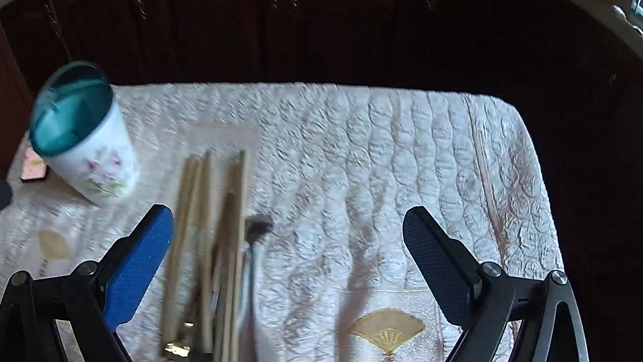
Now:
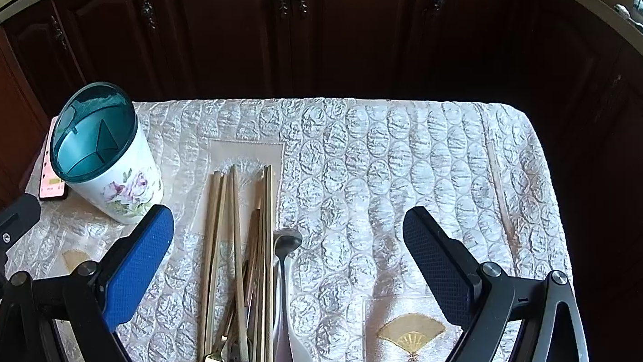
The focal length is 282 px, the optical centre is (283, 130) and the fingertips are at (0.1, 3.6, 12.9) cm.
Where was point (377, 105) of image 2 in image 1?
[358, 92]
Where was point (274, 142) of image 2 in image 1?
[251, 126]
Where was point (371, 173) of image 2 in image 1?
[351, 160]
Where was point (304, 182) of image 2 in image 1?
[280, 167]
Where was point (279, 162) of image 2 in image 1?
[255, 147]
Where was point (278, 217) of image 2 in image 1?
[251, 202]
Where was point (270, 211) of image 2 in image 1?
[243, 195]
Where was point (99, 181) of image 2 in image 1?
[72, 157]
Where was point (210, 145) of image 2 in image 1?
[187, 128]
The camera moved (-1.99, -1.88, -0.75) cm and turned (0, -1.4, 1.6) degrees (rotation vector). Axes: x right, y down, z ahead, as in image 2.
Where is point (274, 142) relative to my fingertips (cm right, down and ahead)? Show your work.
In image 1: (251, 126)
Lens distortion: small
Without the rotation = (251, 126) rotated by (0, 1.4, -1.6) degrees = (258, 127)
Shift in x = 258 - 274 = -16 px
Pixels from centre = 258 - 283 = -25 px
Depth = (focal length * move right - pixels from centre * move ahead) / shift = (282 * (-1.99) - (-25) * (-0.75)) / (-16) = (-561.18 - 18.75) / (-16) = -579.93 / (-16) = 36.2 cm
Right of the camera = (x - centre x) * depth / focal length = (274 - 283) * 36.2 / 282 = -1.2 cm
Down from the camera = (y - centre y) * depth / focal length = (142 - 130) * 36.2 / 282 = 1.5 cm
Offset = (right, down, depth) - fingertips = (-1.2, 1.5, 36.2) - (0.1, 3.6, 12.9) = (-1.3, -2.1, 23.3) cm
If I closed now, would that point be between the fingertips? no
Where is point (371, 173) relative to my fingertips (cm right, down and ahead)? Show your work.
In image 1: (351, 160)
Lens distortion: small
Without the rotation = (351, 160) rotated by (0, 1.4, -1.6) degrees = (359, 158)
Shift in y = 158 - 173 = -15 px
Pixels from centre = 158 - 130 = 28 px
Depth = (focal length * move down - pixels from centre * move ahead) / shift = (282 * (-1.88) - 28 * (-0.75)) / (-15) = (-530.16 - (-21)) / (-15) = -509.16 / (-15) = 33.9 cm
Right of the camera ≈ 11.1 cm
Down from the camera ≈ 5.3 cm
Offset = (right, down, depth) - fingertips = (11.1, 5.3, 33.9) - (0.1, 3.6, 12.9) = (11.0, 1.7, 21.0) cm
If I closed now, would that point be between the fingertips? no
